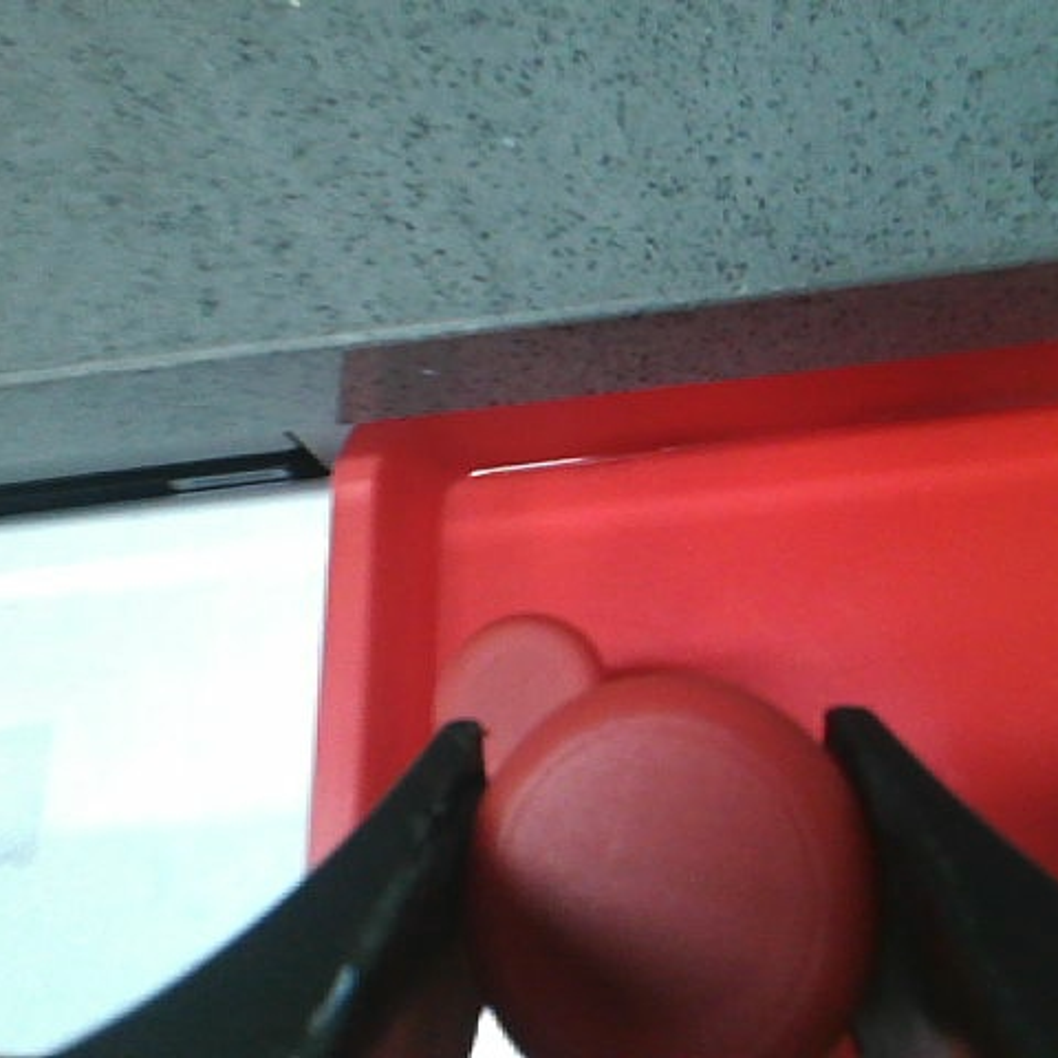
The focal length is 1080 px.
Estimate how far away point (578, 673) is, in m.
0.24
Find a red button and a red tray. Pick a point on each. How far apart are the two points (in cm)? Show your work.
Red button: at (675, 871), depth: about 8.6 cm
Red tray: at (1050, 574), depth: about 30.7 cm
Difference across the image: about 11.2 cm
Depth difference = 30.7 - 8.6 = 22.1 cm
Distance = sqrt(difference across the image^2 + depth difference^2) = sqrt(11.2^2 + 22.1^2) = 24.8 cm
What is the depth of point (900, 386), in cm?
30.7
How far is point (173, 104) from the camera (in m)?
0.30
